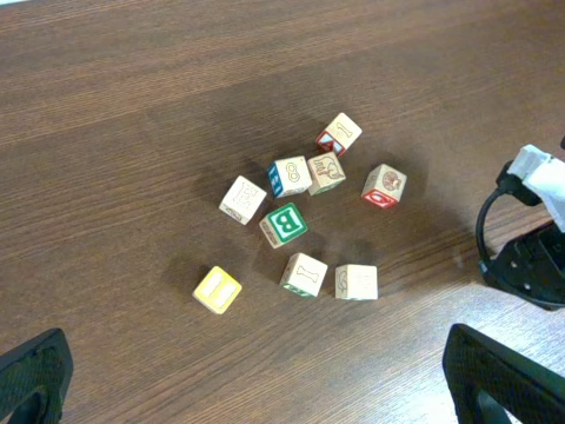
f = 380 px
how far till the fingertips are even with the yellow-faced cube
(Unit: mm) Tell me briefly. Estimated 190 millimetres.
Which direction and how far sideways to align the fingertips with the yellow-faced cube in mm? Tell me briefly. 35 millimetres to the left.
